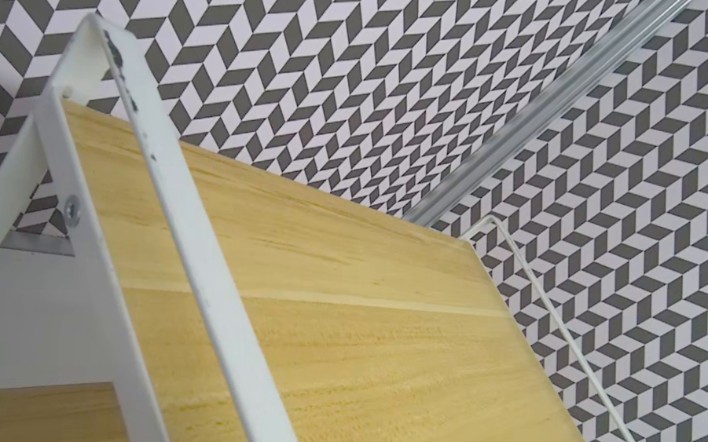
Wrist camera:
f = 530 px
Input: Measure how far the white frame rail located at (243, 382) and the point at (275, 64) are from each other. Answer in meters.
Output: 0.468m
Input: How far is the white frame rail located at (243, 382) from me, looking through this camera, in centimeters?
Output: 9.6cm
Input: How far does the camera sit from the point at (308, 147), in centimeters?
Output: 65.1cm
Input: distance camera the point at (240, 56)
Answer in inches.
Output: 19.7in
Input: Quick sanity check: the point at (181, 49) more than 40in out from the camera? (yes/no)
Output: No
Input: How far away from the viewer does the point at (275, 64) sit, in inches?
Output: 20.9in
